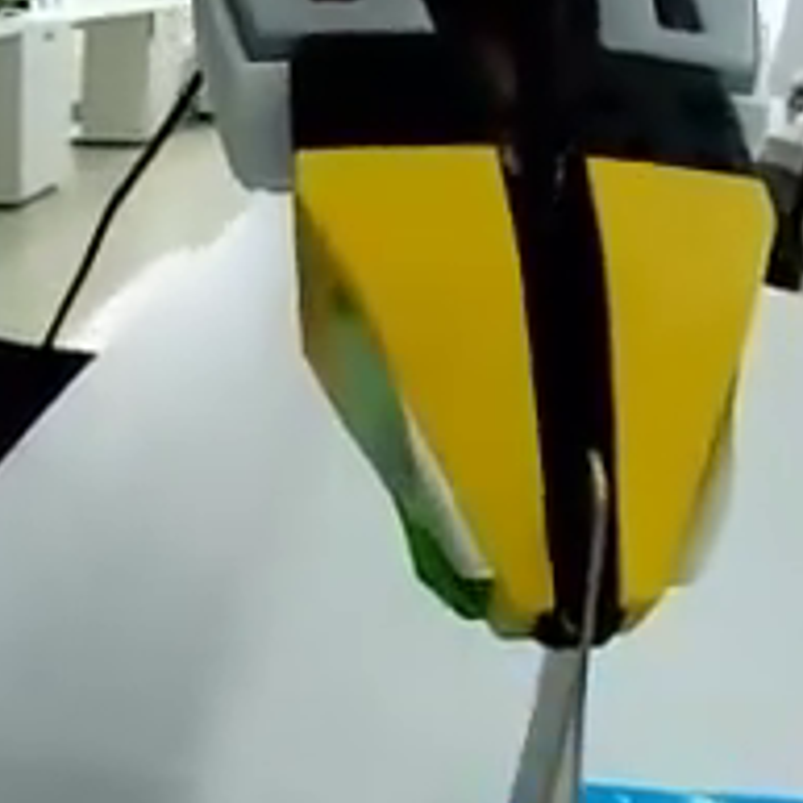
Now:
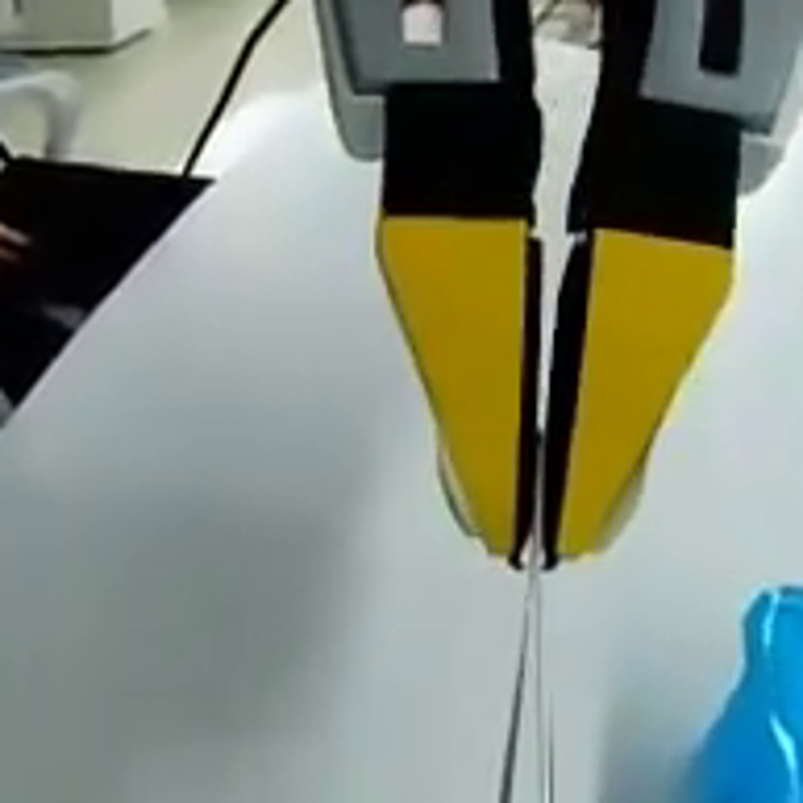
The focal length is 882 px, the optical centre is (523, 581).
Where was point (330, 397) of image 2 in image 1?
[167, 599]
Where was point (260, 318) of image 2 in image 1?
[107, 519]
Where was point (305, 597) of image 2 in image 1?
[136, 794]
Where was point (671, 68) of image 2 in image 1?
moved
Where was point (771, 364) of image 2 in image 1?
hidden
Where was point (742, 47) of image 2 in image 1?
moved
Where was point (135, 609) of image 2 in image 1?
out of view
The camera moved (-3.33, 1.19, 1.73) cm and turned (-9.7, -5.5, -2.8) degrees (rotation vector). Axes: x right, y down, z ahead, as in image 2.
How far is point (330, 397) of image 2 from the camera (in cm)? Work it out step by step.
Same point in image 1: (167, 599)
Lens distortion: too large to triangulate
Depth by eye ≈ 29.7 cm
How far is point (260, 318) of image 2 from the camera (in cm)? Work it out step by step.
Same point in image 1: (107, 519)
Lens distortion: too large to triangulate
Depth by eye ≈ 32.2 cm
